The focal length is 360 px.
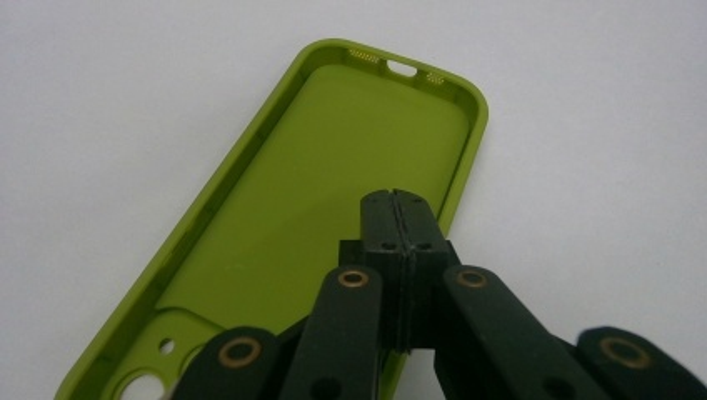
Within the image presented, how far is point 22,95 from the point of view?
0.478 feet

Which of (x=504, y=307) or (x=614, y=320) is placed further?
(x=614, y=320)

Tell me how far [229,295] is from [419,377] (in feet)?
0.20

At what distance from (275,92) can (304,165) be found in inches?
1.21

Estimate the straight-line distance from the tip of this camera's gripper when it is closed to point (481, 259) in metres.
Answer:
0.04

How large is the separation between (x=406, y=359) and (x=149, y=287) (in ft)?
0.25

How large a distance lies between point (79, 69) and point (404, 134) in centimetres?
14.0

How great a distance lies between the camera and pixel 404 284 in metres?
0.07

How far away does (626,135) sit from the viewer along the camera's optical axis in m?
0.14

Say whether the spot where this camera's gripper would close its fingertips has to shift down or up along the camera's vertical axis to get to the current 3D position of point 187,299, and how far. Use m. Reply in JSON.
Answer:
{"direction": "down", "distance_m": 0.023}

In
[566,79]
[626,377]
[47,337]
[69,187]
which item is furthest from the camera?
[566,79]

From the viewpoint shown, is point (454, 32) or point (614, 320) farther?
point (454, 32)

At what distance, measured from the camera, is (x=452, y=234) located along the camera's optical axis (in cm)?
12.4

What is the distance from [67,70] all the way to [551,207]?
20.2 centimetres

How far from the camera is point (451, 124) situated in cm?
14.1

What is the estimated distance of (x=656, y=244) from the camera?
0.405ft

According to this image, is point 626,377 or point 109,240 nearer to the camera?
point 626,377

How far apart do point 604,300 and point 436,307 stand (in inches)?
3.04

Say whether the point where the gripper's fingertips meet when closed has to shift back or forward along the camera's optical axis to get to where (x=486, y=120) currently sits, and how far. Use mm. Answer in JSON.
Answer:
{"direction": "forward", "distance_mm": 21}

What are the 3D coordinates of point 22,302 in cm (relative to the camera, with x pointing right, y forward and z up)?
(-10.2, 11.1, -3.2)

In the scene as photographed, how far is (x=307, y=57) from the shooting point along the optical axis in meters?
0.14

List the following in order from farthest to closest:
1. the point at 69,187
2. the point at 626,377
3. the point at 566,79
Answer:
the point at 566,79 → the point at 69,187 → the point at 626,377

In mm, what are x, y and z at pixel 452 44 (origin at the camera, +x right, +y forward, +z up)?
(45, 164, 71)

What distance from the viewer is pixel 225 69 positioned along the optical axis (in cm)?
15.4

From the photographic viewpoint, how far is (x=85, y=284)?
11.4cm

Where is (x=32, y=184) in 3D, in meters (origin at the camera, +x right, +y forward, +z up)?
(-0.115, 0.128, 0.006)

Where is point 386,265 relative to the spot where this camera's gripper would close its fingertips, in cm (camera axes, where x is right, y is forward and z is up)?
(-0.3, -4.1, -0.6)
